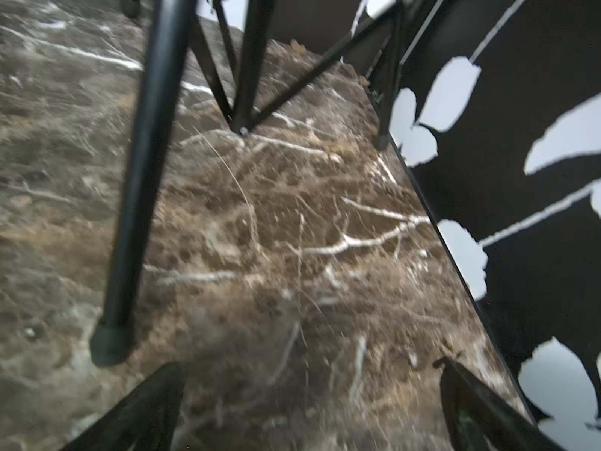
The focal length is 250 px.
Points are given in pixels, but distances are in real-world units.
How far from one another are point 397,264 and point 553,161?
0.642 feet

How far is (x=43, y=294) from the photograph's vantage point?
5.26 inches

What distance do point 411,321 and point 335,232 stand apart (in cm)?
9.7

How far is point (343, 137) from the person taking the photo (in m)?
0.315

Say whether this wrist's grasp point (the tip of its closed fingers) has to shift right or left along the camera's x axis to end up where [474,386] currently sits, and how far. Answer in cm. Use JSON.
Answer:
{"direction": "right", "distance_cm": 5.1}

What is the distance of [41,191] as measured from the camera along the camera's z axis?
0.520ft

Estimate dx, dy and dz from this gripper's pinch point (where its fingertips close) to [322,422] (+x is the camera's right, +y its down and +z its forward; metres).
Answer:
(0.011, 0.059, 0.057)

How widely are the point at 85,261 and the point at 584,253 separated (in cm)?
40.3

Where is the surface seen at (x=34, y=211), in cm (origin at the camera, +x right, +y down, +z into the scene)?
(-15.5, -0.8, 15.2)

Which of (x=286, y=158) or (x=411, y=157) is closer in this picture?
(x=286, y=158)

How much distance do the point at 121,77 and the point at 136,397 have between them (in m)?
0.253

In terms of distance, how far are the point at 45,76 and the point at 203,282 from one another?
196 millimetres

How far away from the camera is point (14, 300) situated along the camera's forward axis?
0.421 ft

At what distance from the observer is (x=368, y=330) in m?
0.194

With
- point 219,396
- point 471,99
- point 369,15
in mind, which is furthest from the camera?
point 369,15

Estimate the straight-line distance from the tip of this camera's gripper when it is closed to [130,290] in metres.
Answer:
0.085

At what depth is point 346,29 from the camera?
410mm

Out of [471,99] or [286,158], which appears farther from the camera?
[471,99]

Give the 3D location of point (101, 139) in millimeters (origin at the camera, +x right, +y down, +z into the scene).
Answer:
(-146, -59, 191)

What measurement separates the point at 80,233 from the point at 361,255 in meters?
0.203

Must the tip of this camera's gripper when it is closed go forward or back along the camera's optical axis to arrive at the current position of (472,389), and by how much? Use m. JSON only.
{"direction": "back", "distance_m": 0.019}

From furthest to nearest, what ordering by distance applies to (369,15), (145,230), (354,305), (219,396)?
(369,15) > (354,305) > (219,396) > (145,230)

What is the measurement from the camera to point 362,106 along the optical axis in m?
0.375

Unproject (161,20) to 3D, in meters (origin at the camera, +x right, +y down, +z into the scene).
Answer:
(-0.042, -0.058, 0.079)

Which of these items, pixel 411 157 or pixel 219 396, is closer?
pixel 219 396

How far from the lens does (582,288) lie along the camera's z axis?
232 mm

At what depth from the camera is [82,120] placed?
193 mm
